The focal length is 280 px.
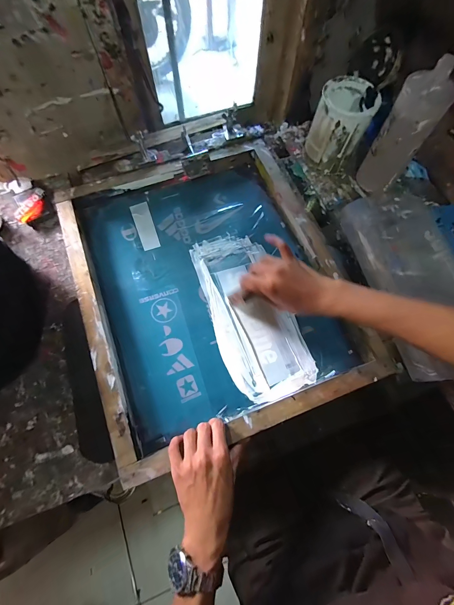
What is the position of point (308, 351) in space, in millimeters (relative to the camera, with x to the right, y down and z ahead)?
(143, 87, 490)

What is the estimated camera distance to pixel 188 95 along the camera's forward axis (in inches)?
70.12

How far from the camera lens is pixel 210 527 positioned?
336 millimetres

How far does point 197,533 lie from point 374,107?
72.4cm

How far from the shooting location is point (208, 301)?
20.58 inches

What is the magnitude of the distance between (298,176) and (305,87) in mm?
310

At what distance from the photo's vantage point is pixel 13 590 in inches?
32.12

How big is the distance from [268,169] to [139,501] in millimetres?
1033

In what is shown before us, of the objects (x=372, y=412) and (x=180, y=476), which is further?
(x=372, y=412)

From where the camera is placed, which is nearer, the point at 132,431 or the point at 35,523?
the point at 132,431

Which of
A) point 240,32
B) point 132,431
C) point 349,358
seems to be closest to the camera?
point 132,431

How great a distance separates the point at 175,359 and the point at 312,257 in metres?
0.312

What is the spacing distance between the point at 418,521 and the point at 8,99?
3.213 ft

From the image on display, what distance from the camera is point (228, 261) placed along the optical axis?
1.808ft

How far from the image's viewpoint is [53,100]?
0.547m

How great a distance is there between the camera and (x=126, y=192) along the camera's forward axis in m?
0.582

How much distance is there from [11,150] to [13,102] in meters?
0.103

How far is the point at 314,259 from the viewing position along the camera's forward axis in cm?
52.1

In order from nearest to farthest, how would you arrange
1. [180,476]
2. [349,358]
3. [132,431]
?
1. [180,476]
2. [132,431]
3. [349,358]

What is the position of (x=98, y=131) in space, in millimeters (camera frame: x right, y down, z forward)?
(-293, -389, 637)

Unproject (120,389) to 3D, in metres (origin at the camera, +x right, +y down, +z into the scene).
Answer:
(-0.167, 0.136, 0.439)

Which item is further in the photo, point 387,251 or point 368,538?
point 387,251

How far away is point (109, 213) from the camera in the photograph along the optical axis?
572 millimetres
